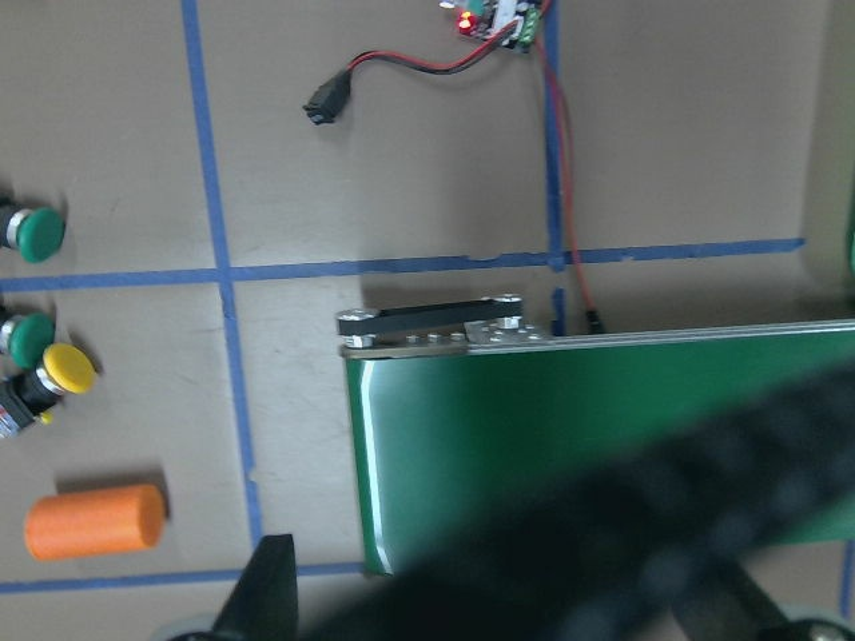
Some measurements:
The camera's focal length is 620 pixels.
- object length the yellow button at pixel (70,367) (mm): 38
